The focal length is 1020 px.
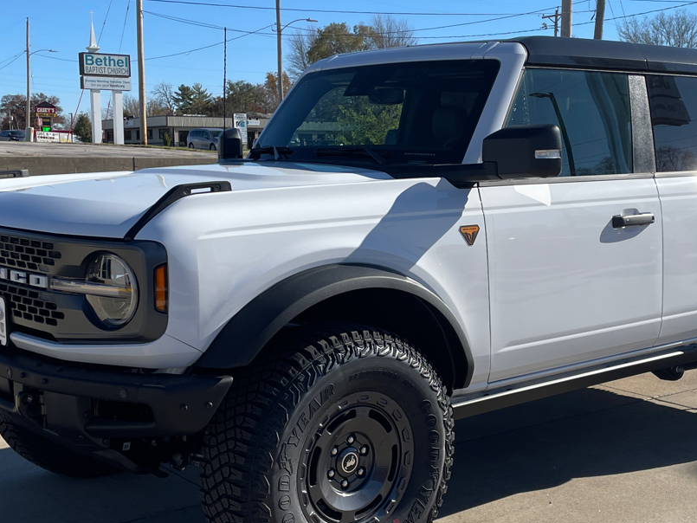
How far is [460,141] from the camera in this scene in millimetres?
4081

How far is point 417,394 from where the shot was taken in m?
3.62

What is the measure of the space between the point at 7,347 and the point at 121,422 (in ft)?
2.20

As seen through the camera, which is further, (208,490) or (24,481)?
(24,481)

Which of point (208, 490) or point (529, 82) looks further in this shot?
point (529, 82)

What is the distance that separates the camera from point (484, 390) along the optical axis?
160 inches

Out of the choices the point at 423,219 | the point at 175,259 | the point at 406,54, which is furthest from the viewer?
the point at 406,54

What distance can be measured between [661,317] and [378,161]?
1526 mm

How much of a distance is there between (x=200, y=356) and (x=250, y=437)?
0.30 m

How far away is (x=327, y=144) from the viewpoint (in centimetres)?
457

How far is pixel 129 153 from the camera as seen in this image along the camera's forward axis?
35.1 m

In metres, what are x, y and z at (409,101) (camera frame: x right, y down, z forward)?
(0.27, -0.69, 4.38)

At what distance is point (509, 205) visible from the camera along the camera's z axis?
3.99 meters

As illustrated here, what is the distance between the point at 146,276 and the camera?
10.4 feet

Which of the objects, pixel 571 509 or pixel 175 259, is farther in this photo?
pixel 571 509

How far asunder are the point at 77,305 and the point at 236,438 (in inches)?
26.2

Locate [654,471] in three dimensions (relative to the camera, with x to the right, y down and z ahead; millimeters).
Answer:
(1461, 1006, 4770)

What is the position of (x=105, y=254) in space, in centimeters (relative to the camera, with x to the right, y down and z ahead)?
(-76, -2, 331)

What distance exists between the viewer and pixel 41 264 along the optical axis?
3503mm

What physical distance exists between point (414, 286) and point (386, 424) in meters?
0.51

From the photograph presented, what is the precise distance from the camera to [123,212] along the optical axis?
3.34 meters

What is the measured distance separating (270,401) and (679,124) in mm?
2610

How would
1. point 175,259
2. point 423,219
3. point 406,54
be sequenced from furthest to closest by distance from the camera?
1. point 406,54
2. point 423,219
3. point 175,259
